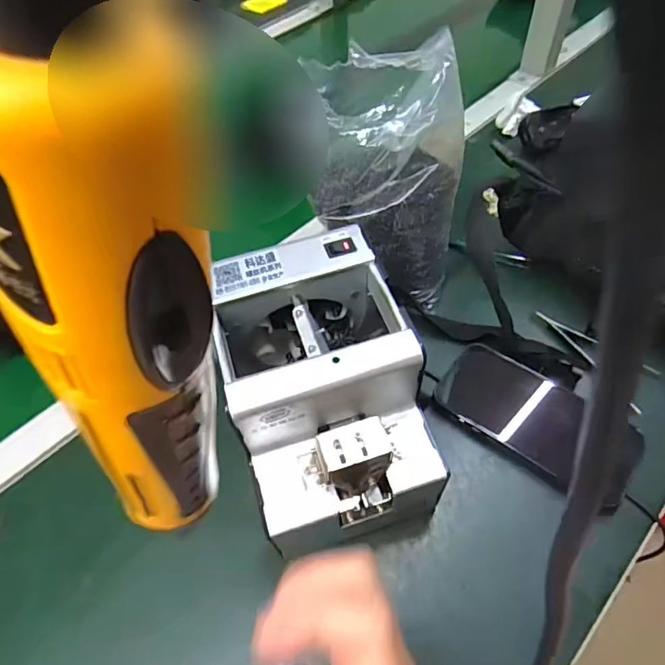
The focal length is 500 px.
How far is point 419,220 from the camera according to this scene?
457 millimetres

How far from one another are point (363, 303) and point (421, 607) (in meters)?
0.222

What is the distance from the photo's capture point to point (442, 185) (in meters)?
0.449

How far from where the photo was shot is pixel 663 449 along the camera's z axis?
1.322ft

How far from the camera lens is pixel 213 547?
0.425 m

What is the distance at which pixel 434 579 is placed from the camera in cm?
36.0

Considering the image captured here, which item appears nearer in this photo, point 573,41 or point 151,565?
point 151,565

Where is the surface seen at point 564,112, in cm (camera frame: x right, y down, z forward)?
(29.0, -27.5, 61.9)

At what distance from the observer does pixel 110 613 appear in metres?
0.389

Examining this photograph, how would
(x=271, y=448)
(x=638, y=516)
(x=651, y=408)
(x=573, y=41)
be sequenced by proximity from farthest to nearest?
(x=573, y=41) > (x=651, y=408) > (x=638, y=516) > (x=271, y=448)

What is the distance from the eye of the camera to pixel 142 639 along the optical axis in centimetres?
39.4

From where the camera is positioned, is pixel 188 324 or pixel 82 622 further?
pixel 82 622

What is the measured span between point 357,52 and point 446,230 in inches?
7.07

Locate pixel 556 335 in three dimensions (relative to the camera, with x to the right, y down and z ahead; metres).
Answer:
(0.215, 0.003, 0.475)

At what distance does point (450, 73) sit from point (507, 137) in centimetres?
30.4

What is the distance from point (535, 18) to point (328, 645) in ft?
2.739

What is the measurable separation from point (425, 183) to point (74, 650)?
466mm

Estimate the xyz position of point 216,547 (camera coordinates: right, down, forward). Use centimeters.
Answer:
(-9.9, 18.4, 42.6)

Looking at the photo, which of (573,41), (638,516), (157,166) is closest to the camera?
(157,166)

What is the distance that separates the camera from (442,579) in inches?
14.16

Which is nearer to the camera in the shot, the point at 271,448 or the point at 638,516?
the point at 271,448

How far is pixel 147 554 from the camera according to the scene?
410mm

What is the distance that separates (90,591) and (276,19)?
95.4 cm
